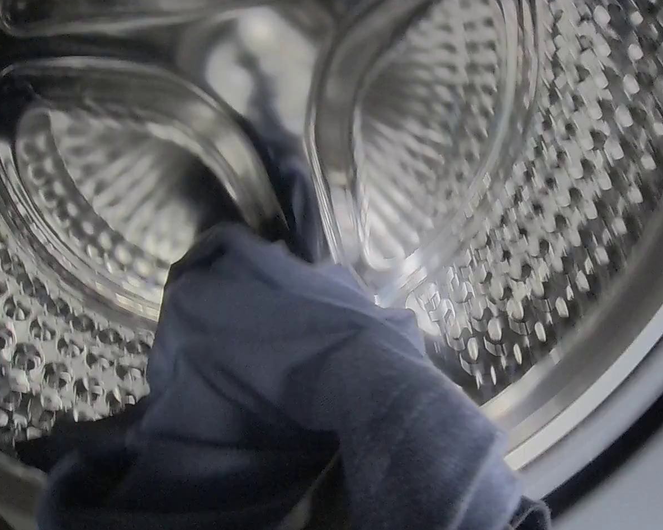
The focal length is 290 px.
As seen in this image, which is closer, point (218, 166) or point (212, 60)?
point (212, 60)

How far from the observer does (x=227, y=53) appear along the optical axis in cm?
17.0

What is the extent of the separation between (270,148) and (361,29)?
10.8cm

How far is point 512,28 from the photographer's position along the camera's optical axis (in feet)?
0.656

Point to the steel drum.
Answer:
(545, 190)

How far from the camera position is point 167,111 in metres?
0.188

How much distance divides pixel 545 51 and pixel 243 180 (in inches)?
11.86

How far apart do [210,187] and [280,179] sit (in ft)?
0.192

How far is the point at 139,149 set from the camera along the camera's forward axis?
20.4cm

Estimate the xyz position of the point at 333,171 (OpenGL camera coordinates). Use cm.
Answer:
(0.0, 7.4, -22.6)

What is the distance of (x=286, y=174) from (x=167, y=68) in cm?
11.6

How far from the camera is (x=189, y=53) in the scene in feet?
0.549

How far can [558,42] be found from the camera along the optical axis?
0.177 m

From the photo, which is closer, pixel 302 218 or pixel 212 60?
pixel 212 60

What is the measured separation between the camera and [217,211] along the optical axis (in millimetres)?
238

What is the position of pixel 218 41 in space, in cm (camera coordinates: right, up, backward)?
(-8.1, 14.9, -16.6)

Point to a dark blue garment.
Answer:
(299, 380)

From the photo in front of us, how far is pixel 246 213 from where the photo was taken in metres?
0.235
